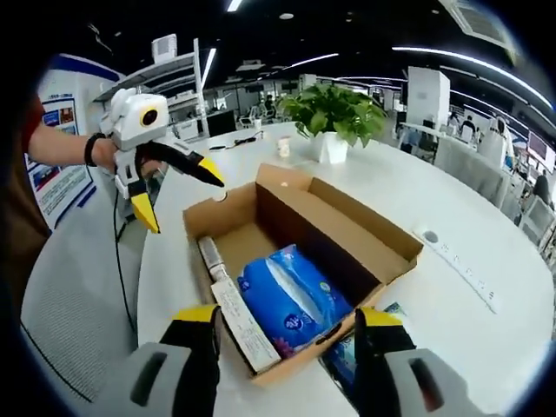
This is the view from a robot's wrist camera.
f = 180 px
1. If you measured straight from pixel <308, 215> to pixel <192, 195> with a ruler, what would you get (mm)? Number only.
425
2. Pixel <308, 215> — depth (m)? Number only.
0.274
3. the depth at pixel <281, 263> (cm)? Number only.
22.8
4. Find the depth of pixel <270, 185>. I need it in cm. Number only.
34.8
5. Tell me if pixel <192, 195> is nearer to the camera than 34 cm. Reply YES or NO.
NO
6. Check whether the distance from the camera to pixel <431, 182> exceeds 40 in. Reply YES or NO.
NO
